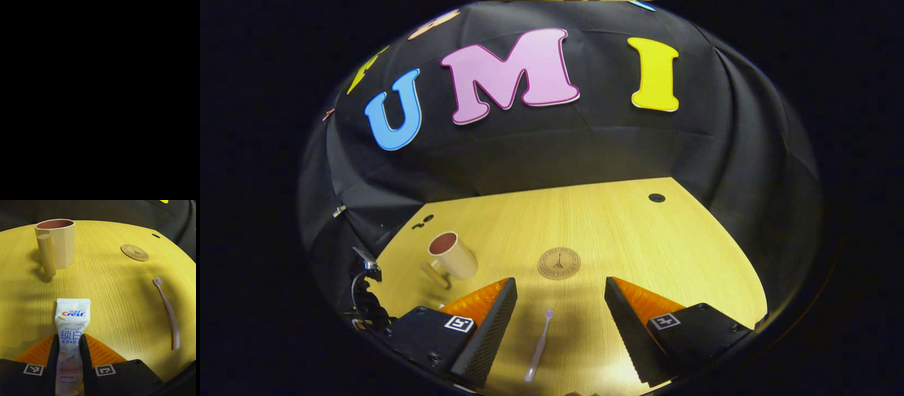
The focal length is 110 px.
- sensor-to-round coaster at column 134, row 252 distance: 286mm
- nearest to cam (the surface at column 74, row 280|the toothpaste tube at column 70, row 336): The toothpaste tube at column 70, row 336
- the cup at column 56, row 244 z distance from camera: 145mm
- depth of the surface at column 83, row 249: 252mm
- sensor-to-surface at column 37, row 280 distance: 178mm
